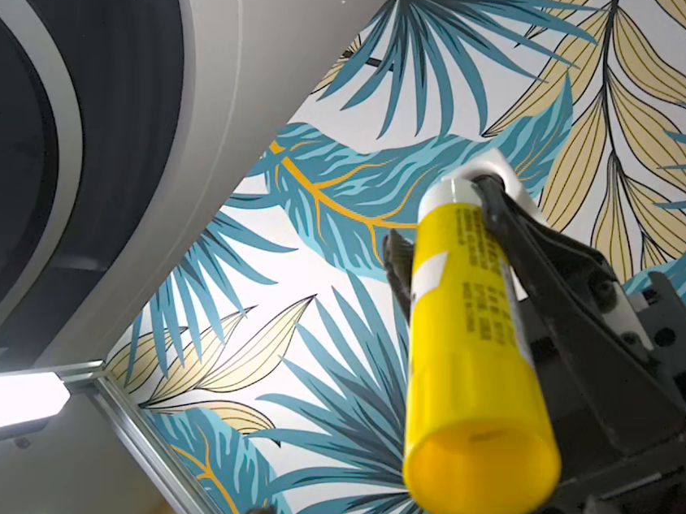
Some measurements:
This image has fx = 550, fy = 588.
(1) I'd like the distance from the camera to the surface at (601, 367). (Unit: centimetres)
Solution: 13.8 cm.
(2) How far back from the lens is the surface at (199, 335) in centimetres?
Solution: 84.5 cm.
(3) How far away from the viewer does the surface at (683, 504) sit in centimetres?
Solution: 18.9 cm.
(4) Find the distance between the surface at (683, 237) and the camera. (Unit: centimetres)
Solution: 64.0 cm.
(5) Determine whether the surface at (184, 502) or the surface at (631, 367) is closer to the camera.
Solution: The surface at (631, 367).
